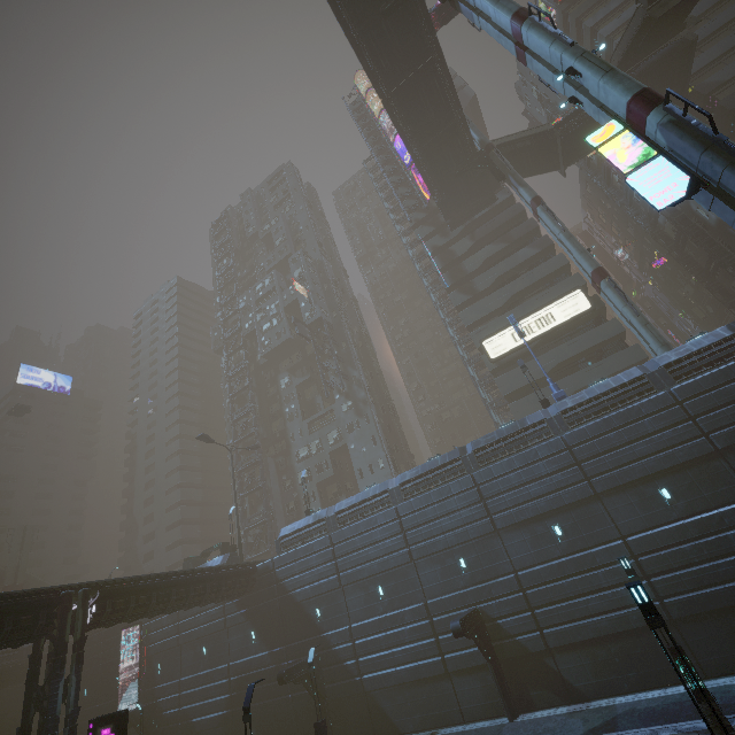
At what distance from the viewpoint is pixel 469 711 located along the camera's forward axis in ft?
66.8

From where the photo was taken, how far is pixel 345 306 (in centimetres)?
5944

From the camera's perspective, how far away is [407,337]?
78.0 meters

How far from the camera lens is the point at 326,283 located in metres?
59.1

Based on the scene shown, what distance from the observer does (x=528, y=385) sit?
118ft

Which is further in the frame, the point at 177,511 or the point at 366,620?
the point at 177,511

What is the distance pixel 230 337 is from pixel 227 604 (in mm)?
43200

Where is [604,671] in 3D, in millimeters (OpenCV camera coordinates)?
(11686, 14969, 18109)

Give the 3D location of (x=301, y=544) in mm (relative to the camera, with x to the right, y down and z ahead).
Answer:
(-5318, 14288, 29594)

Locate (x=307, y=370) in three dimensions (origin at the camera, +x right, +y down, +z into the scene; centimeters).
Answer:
(-902, 43, 5500)

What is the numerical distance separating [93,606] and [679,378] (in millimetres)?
35479

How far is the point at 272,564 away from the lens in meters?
30.0

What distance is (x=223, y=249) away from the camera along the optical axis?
7456 centimetres

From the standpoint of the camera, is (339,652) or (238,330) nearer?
(339,652)

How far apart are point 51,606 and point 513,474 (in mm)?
26549

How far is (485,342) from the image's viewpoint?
38.2m

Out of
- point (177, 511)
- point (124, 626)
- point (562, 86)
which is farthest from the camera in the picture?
point (177, 511)

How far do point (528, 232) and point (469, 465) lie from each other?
95.1 ft

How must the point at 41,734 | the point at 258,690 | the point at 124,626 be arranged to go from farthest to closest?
1. the point at 124,626
2. the point at 258,690
3. the point at 41,734

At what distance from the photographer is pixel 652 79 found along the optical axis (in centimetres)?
3325

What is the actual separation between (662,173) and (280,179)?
77687 millimetres

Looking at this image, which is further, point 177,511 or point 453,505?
point 177,511

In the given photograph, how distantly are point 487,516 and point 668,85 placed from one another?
42.2 metres
